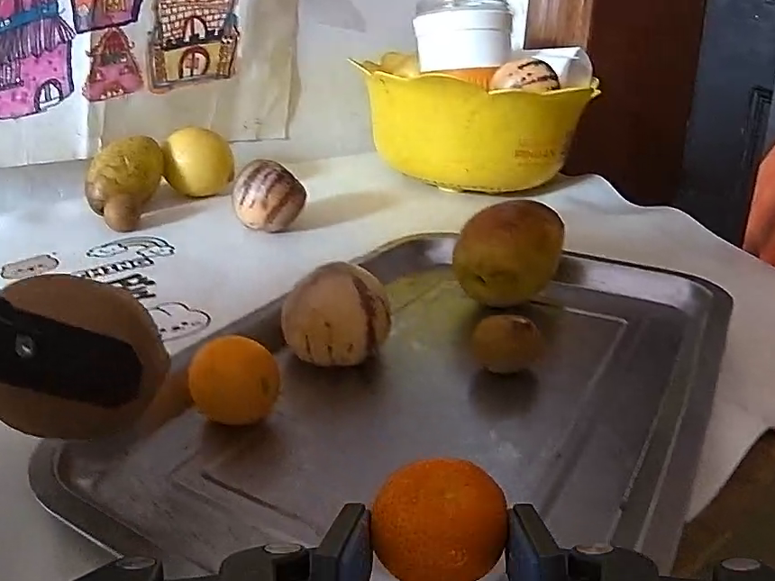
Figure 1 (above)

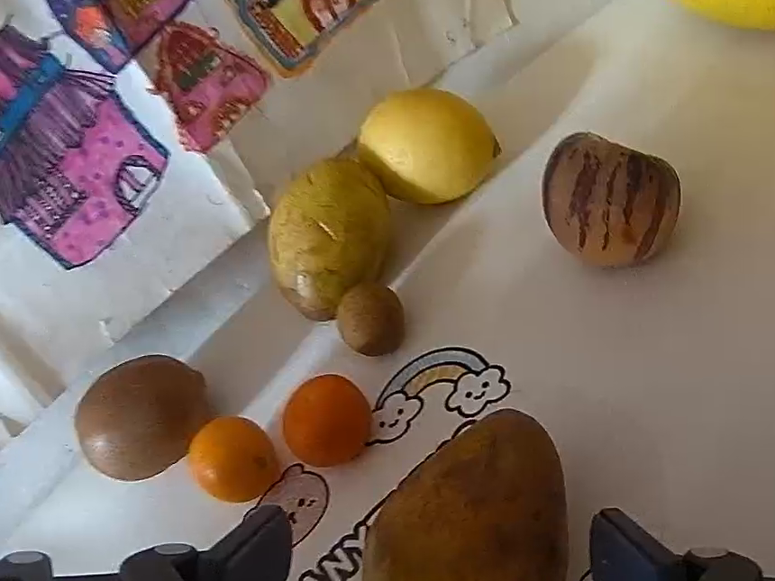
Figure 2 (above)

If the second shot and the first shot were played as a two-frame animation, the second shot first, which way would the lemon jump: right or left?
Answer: left
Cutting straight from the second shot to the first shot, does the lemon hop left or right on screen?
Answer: left
